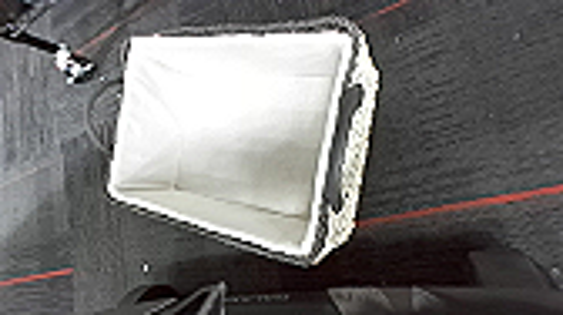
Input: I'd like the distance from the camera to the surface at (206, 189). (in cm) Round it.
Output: approx. 60cm
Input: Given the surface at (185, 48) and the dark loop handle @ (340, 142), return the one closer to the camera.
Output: the dark loop handle @ (340, 142)
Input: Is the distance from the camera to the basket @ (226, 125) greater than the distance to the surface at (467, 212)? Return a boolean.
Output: true
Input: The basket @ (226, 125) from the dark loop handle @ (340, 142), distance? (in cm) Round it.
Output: approx. 33cm
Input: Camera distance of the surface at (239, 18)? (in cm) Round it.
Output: approx. 62cm
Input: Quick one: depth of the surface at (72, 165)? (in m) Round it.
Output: approx. 0.84m
